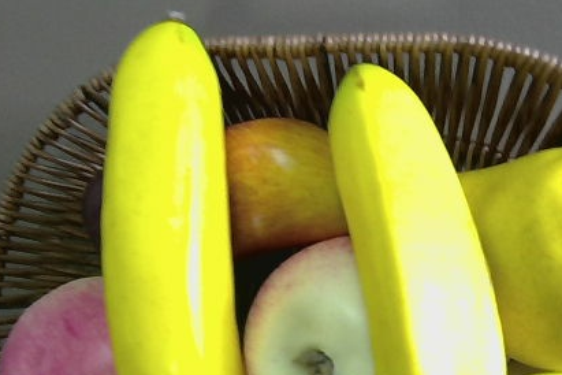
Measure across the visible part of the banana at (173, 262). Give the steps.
True size ≈ 4.1 cm
Opposite edges: (103, 271), (229, 256)
Apparent size = √((229 - 103)² + (271 - 256)²) = 127 px
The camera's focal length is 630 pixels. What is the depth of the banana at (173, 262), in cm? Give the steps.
Distance from the camera = focal length × true size / apparent size = 630 × 4.1 / 127 = 20.3 cm
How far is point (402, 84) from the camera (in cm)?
22.7
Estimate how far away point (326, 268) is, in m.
0.22
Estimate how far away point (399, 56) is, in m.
0.24
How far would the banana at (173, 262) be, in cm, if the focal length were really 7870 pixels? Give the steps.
Distance from the camera = focal length × true size / apparent size = 7870 × 4.1 / 127 = 254.1 cm
